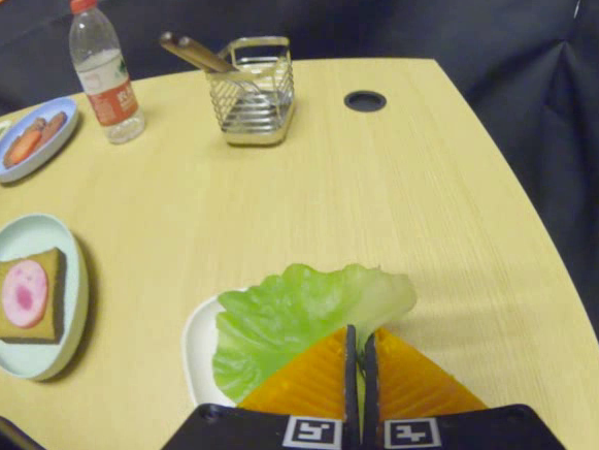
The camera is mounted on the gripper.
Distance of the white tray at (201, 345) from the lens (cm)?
21.9 centimeters
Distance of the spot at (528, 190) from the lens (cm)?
68.6 centimeters
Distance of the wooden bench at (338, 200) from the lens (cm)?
30.1 centimeters
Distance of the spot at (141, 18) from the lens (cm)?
51.2 centimeters
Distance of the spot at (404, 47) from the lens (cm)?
58.9 centimeters
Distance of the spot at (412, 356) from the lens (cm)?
11.7 centimeters
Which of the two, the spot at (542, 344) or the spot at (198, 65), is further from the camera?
The spot at (198, 65)
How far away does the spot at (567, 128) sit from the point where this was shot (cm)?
50.6 centimeters
